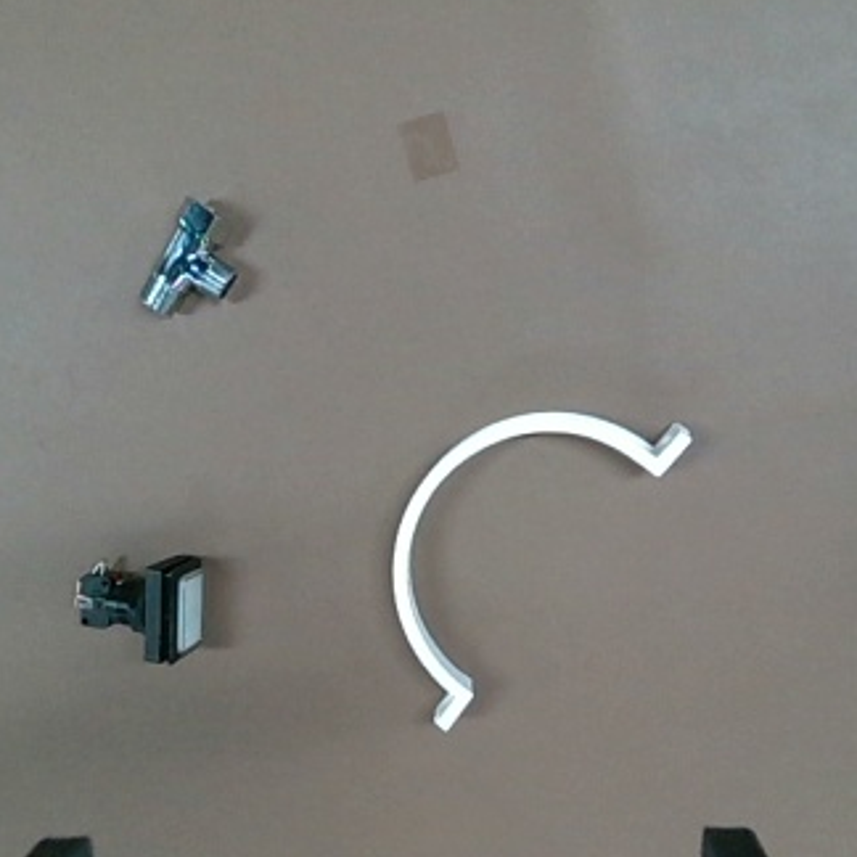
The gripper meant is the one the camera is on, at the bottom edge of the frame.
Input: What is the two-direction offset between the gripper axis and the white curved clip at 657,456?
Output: It's 10.4 centimeters to the right and 3.6 centimeters up in the gripper's frame.
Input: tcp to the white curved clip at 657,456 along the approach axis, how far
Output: Approx. 35.5 centimeters.
